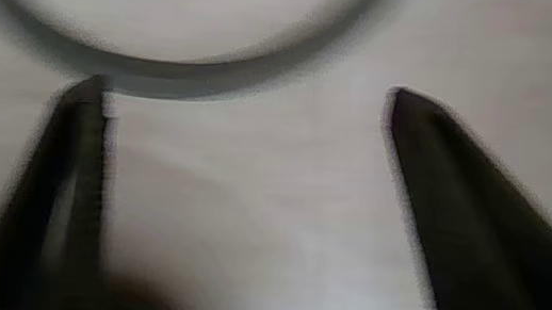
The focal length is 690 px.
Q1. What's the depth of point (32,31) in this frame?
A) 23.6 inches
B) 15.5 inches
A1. B

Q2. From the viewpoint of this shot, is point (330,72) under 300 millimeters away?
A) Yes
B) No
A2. B

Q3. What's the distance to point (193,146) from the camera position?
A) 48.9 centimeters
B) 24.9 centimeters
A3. A

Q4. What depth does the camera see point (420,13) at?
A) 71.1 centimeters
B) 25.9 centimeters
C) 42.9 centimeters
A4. C

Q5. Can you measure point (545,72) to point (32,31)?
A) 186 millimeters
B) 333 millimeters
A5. B

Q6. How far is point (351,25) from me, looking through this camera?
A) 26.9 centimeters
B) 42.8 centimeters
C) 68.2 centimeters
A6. B

